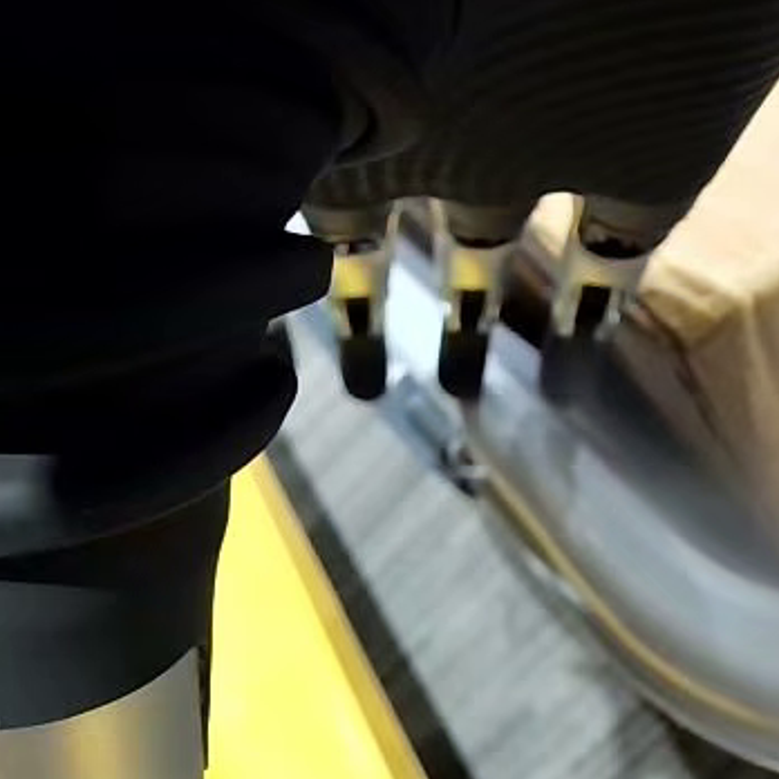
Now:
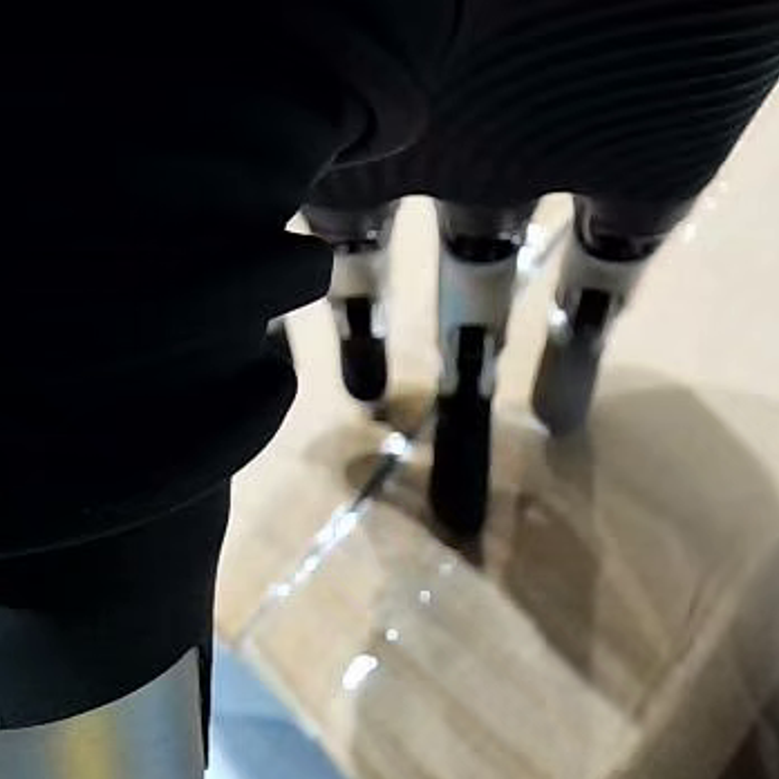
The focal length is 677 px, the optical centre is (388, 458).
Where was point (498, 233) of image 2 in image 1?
on the gripper
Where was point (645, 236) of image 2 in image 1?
on the gripper
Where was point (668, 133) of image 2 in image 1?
on the gripper
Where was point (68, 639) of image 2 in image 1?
on the gripper
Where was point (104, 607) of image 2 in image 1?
on the gripper
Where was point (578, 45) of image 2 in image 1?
on the gripper
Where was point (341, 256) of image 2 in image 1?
on the gripper
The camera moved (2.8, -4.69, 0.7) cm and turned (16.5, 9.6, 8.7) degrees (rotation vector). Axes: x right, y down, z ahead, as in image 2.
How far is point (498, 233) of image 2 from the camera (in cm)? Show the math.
In image 1: it moves with the camera, so can't triangulate
Depth ≈ 11.4 cm
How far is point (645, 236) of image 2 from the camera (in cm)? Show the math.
In image 1: it moves with the camera, so can't triangulate
Depth ≈ 10.7 cm
